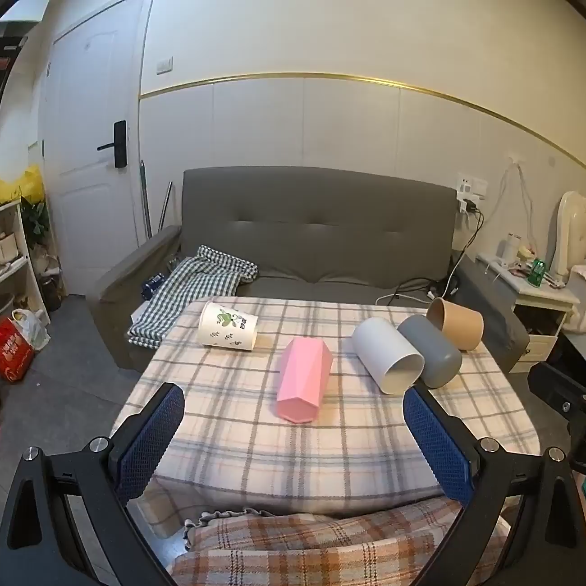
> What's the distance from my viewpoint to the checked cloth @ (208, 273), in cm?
Around 98.7 cm
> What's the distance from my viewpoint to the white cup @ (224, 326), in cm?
Around 39.4 cm
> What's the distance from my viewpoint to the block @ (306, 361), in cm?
Around 32.8 cm
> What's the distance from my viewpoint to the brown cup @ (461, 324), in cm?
Around 39.9 cm
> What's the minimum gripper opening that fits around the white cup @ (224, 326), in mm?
Around 58 mm
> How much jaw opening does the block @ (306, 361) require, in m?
Around 0.055 m
